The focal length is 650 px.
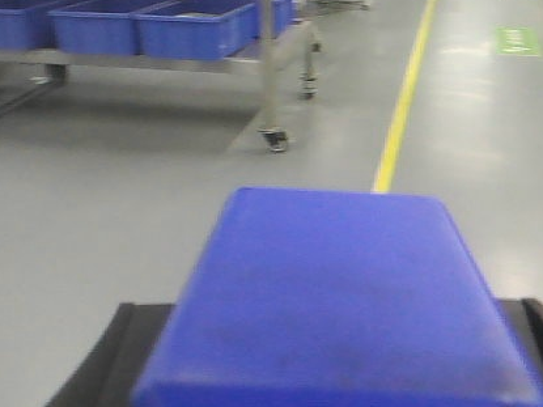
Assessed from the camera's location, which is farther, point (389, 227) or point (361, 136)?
point (361, 136)

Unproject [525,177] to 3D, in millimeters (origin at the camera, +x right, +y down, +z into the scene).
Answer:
(936, -96, 2330)

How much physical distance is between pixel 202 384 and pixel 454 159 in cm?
253.9

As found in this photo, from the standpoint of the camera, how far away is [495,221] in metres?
2.06

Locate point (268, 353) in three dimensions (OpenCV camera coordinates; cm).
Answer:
(0.0, 1.8, 8.1)

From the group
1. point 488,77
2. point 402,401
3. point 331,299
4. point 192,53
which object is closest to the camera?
point 402,401

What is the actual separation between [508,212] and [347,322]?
2.16m

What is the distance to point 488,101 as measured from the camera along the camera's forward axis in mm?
3057

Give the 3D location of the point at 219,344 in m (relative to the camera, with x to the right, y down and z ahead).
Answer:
(-0.006, 0.017, 0.082)

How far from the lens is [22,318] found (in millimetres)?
1780

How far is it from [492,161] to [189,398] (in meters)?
2.56

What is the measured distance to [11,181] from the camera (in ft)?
8.44

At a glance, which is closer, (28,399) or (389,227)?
(389,227)

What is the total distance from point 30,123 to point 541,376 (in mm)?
3287

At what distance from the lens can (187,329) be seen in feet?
0.28

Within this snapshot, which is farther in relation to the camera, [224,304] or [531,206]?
[531,206]

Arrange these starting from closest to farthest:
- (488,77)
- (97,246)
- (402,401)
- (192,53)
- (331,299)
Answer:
(402,401)
(331,299)
(97,246)
(192,53)
(488,77)

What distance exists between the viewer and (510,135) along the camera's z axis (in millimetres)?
2678

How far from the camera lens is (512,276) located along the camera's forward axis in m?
1.79

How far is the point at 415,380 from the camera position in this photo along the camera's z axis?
0.07m

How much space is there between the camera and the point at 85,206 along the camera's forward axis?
2352 mm

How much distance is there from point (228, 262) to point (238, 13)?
261.1 centimetres

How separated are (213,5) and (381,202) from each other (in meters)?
2.96
